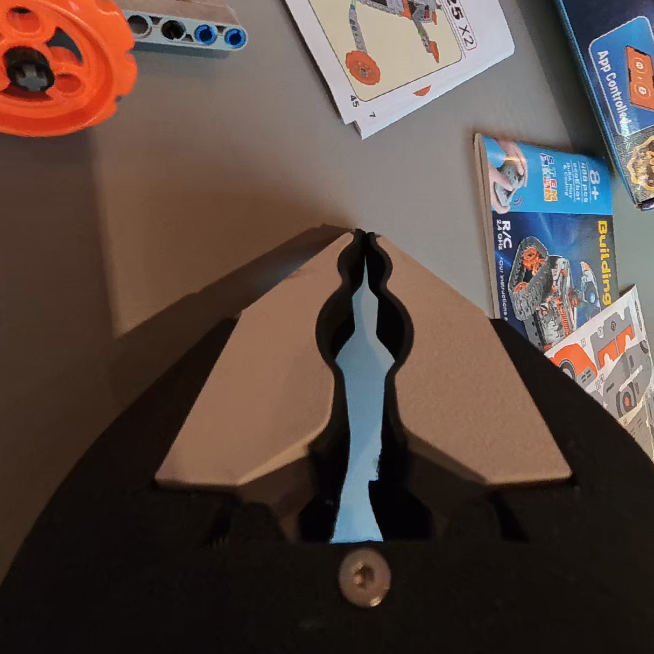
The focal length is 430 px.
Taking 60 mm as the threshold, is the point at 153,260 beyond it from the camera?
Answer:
Yep
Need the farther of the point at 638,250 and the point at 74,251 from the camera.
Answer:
The point at 638,250
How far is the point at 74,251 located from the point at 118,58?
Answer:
45 mm
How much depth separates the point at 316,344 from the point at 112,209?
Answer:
21 mm
